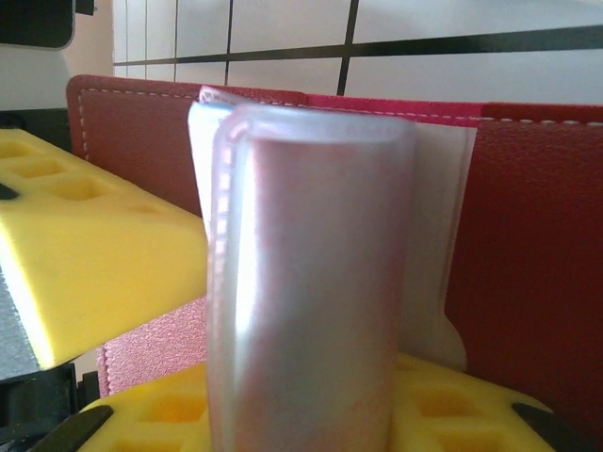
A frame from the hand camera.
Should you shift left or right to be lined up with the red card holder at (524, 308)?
right

